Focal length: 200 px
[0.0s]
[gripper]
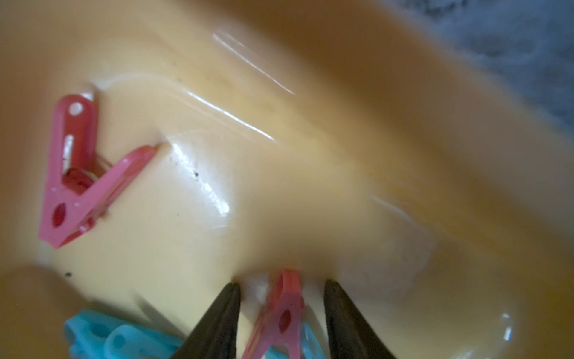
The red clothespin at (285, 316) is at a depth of 86mm.
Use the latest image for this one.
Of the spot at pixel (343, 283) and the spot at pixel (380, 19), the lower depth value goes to the spot at pixel (380, 19).
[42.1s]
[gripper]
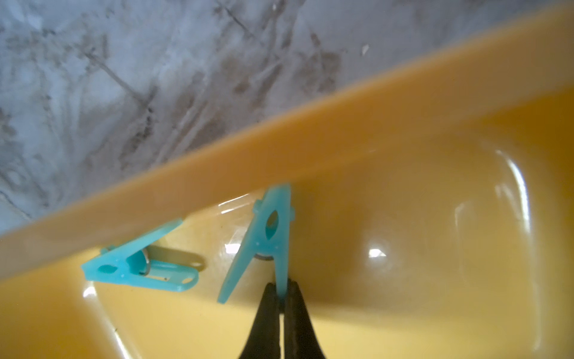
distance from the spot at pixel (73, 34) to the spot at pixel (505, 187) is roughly 187mm
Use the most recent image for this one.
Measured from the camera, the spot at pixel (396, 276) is 91mm away.
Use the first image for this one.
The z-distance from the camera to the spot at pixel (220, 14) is 70mm.
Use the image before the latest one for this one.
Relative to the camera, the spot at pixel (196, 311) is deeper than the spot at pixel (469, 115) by 25mm.
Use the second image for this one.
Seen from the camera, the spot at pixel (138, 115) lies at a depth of 91mm.
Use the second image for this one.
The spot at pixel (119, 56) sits 86mm from the camera.
